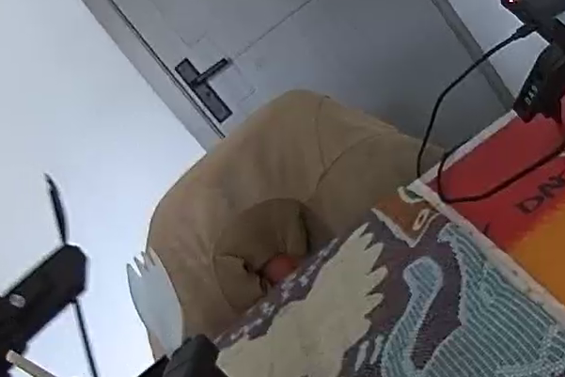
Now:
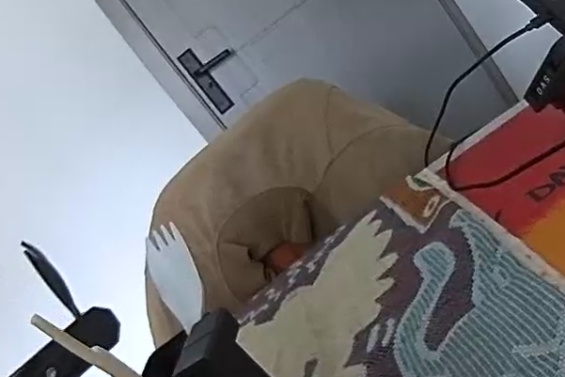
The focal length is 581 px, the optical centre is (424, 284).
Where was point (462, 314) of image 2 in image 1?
[448, 332]
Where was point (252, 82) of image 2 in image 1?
[249, 91]
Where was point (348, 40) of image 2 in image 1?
[344, 47]
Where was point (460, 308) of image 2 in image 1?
[446, 326]
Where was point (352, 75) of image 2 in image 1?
[348, 82]
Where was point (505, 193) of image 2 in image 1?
[494, 205]
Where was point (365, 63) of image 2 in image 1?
[361, 70]
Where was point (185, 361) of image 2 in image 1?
out of view
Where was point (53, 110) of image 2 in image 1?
[50, 122]
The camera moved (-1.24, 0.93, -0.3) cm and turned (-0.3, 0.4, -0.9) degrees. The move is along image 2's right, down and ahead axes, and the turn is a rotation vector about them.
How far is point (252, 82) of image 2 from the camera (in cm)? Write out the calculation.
Match in image 1: (249, 91)
Lens distortion: too large to triangulate
Depth: about 164.7 cm
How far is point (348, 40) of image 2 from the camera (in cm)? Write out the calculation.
Match in image 1: (344, 47)
Lens distortion: too large to triangulate
Depth: about 167.5 cm
